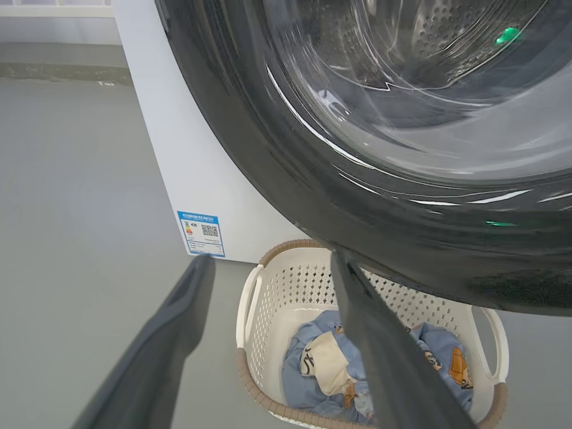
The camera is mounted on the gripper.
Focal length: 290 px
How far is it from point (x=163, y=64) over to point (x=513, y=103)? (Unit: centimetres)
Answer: 34.6
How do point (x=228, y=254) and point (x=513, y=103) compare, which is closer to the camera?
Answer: point (x=513, y=103)
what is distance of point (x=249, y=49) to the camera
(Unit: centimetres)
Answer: 24.4
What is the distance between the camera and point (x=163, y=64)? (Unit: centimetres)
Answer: 27.8
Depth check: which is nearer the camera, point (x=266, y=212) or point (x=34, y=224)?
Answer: point (x=266, y=212)
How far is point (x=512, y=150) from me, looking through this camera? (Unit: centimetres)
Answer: 31.2
